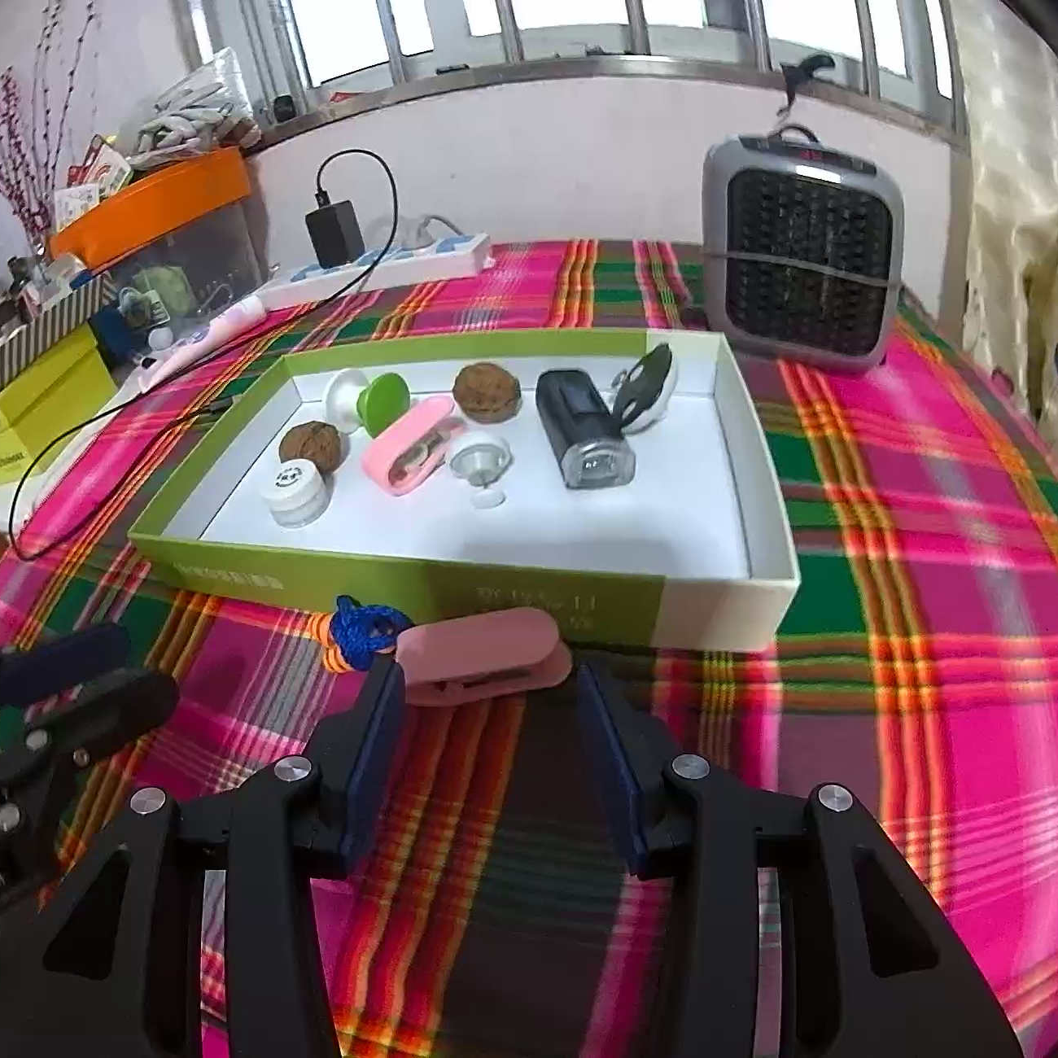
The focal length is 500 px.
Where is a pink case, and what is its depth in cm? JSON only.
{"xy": [423, 417], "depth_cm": 20.3}
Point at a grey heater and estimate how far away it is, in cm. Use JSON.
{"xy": [803, 240], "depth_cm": 18.1}
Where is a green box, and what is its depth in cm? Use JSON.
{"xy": [636, 608], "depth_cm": 12.8}
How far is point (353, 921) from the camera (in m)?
0.102
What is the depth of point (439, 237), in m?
0.444
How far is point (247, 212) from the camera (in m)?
0.530
